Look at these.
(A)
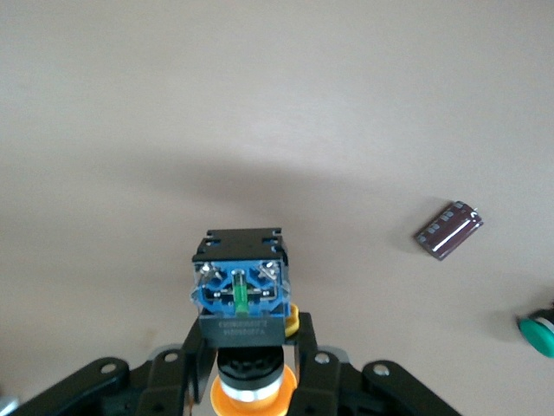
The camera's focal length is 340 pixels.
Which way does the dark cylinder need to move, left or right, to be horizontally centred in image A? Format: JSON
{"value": "left"}
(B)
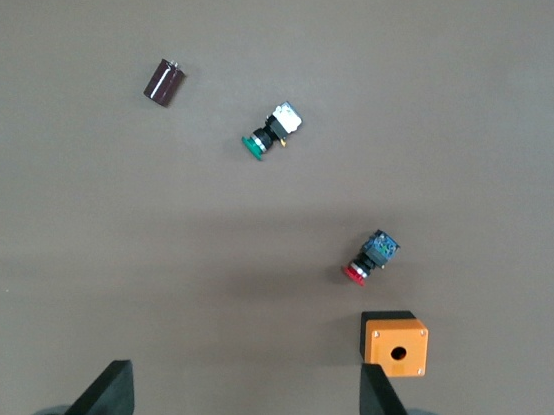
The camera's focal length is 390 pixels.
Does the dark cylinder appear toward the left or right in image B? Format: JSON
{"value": "left"}
